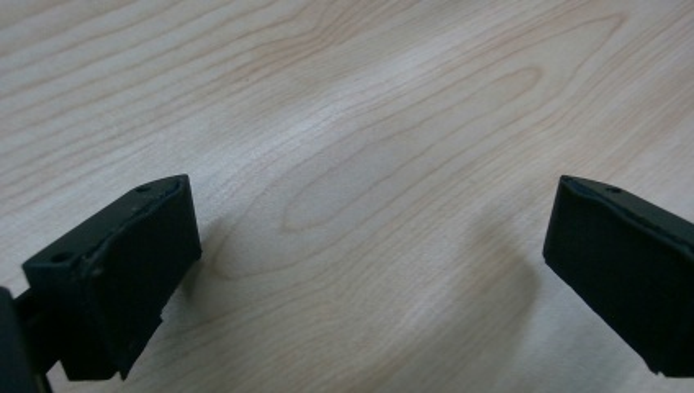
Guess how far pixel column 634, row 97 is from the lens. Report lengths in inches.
Around 4.9 in.
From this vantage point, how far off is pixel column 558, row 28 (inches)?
Around 5.3 in.
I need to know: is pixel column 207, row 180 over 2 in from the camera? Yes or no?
Yes.
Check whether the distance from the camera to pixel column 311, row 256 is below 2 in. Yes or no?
No.
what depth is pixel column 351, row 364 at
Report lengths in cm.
Around 8.9 cm.
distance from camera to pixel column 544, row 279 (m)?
Around 0.100 m.
